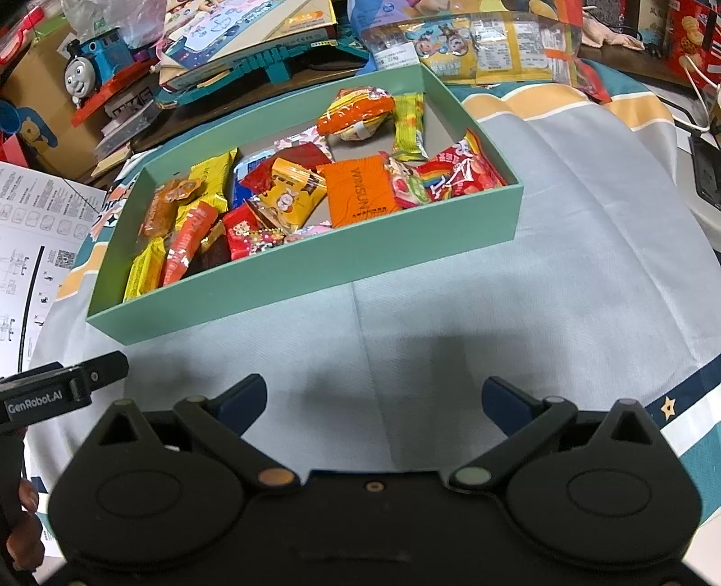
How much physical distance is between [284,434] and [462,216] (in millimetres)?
188

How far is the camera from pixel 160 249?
29.2 cm

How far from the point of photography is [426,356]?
8.43 inches

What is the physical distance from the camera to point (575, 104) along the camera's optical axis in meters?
0.30

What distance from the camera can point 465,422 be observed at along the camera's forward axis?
0.19 meters

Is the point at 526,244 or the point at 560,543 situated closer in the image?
the point at 560,543

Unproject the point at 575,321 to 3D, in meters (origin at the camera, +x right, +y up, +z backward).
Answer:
(0.139, -0.016, -0.201)

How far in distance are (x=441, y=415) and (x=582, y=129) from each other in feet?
1.12

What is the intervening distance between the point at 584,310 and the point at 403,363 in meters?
0.13

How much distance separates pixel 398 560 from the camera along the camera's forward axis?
3.7 centimetres

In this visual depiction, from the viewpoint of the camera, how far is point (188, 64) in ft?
1.29

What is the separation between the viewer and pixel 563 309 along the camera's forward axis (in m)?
0.21

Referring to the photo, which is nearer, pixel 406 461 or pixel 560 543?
pixel 560 543

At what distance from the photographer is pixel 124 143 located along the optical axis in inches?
20.27

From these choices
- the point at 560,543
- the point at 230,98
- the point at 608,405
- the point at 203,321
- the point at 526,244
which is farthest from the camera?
the point at 230,98

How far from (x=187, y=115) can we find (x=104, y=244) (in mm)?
320

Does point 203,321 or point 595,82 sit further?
point 595,82

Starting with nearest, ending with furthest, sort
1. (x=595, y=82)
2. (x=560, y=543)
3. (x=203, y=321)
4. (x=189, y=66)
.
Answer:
(x=560, y=543)
(x=203, y=321)
(x=595, y=82)
(x=189, y=66)

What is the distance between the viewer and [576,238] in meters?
0.23

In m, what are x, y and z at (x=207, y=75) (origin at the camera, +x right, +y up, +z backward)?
(-0.287, 0.382, -0.430)

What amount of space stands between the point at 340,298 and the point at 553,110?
331 mm

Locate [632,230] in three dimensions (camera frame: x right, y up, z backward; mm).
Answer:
(226, 59, -224)

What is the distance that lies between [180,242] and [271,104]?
0.634 feet
